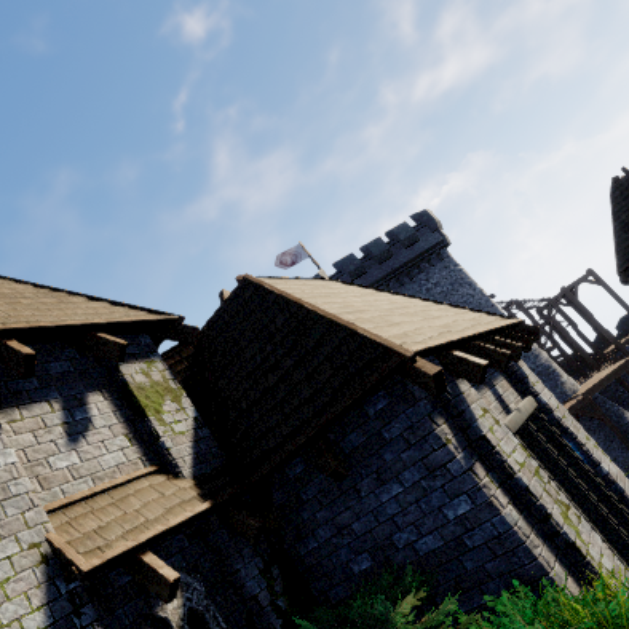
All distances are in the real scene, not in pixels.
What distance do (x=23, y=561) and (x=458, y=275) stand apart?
3862 centimetres

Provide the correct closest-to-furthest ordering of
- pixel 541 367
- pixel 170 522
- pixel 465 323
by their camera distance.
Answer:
pixel 170 522 < pixel 465 323 < pixel 541 367

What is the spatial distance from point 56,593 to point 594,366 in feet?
145

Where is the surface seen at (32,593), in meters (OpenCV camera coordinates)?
(-2.66, 2.64, 4.31)

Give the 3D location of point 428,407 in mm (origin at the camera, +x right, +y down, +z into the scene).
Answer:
(1355, 1173, 6304)

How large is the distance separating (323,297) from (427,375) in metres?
3.45

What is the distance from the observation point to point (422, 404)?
625 cm

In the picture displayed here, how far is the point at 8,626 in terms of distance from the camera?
3.99 m

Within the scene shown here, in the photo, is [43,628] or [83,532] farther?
[83,532]

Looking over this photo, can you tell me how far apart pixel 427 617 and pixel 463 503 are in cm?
147

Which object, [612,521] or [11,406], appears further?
[612,521]

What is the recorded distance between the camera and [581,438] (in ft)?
31.4

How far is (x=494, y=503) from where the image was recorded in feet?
19.0

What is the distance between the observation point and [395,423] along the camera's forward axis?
6.27m

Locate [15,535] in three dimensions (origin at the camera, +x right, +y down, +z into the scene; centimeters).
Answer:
(-296, 220, 455)

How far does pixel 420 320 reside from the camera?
8579 millimetres

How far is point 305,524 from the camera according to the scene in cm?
693

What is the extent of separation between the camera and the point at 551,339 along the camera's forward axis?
4391 cm

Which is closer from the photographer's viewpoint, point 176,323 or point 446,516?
point 446,516

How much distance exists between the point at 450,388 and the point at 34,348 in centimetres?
556

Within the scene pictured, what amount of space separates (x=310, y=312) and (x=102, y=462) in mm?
3426

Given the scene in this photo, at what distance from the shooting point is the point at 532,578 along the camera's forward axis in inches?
219

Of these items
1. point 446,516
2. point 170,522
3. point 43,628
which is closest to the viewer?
point 43,628
